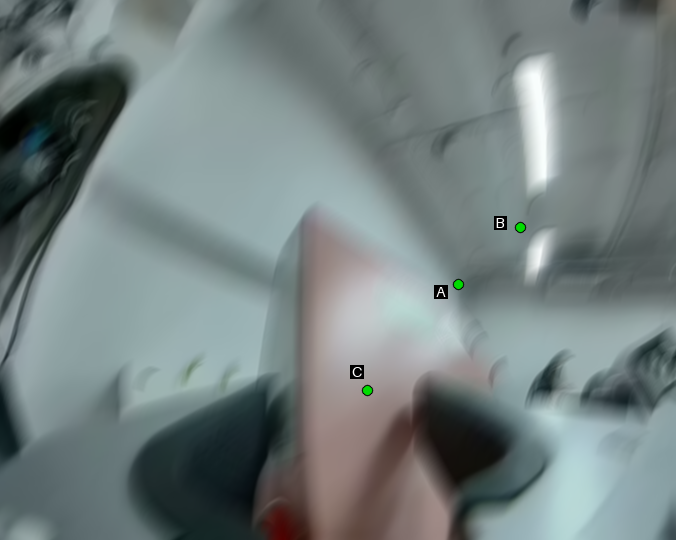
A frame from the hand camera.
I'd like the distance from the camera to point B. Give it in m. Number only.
3.09

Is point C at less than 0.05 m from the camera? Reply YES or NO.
NO.

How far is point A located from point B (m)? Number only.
1.83

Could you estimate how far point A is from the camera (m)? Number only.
4.57

